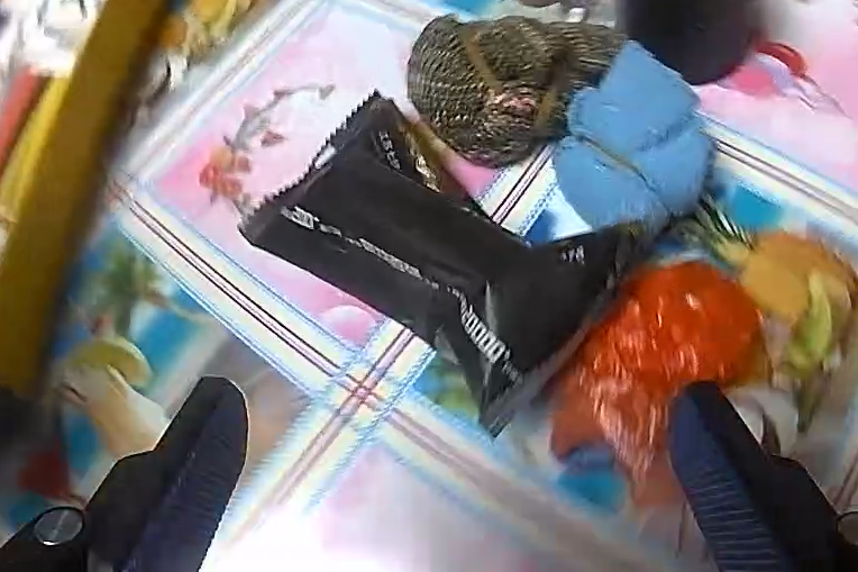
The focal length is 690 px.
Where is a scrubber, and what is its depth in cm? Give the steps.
Location: (501, 90)
Endpoints: (506, 166), (517, 17)
Span in pixels = √((517 − 506)² + (166 − 17)²) = 149 px
Physical span ≈ 5.5 cm
Depth = focal length × physical span / span in pixels = 690 × 5.5 / 149 = 25.5 cm
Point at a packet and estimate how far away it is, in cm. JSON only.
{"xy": [434, 247], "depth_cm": 20.0}
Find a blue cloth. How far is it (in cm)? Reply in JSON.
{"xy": [636, 146], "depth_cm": 21.1}
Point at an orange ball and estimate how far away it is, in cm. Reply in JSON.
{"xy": [658, 348], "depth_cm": 18.1}
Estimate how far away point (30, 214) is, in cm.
24.2
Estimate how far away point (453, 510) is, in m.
0.198
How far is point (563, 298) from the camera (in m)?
0.184
